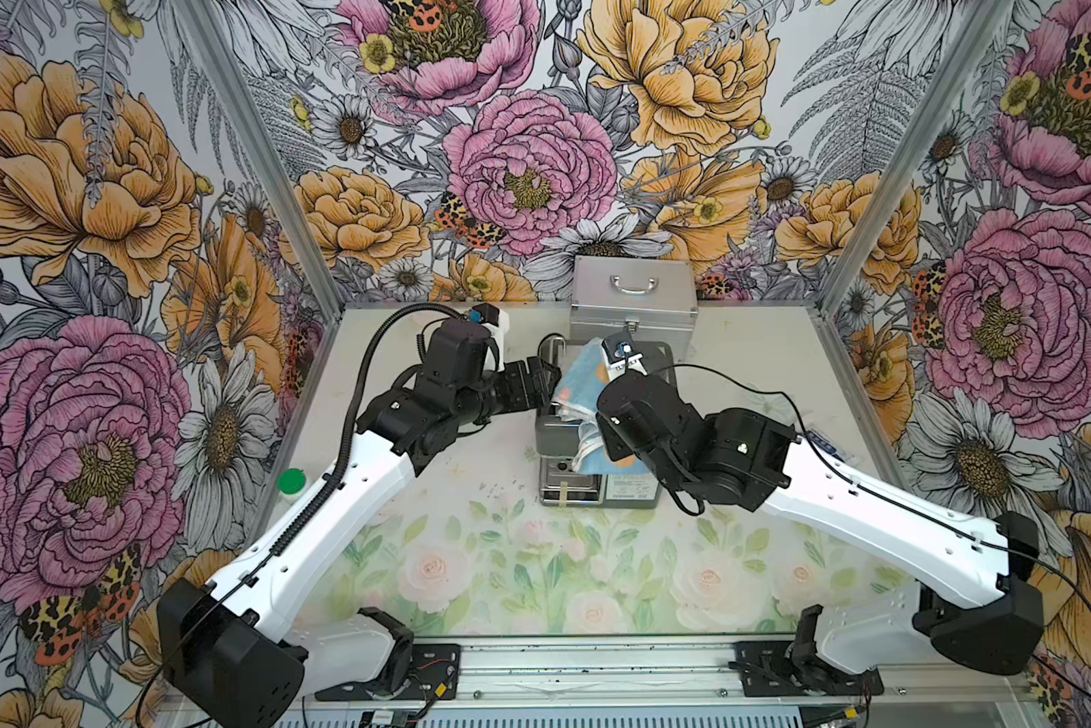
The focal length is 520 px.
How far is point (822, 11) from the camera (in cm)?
81.0
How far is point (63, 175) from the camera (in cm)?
58.6
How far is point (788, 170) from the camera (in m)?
1.015
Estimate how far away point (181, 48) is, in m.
0.771
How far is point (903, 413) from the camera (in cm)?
101.5
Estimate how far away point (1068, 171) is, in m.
0.685
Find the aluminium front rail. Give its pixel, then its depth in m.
(539, 677), 0.765 m
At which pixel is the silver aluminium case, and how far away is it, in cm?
(641, 299), 104.3 cm
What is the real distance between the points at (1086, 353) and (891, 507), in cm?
48.0
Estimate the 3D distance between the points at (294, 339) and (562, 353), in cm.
65.0
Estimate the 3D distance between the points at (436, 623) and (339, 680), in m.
0.241
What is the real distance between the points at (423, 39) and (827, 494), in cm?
86.5
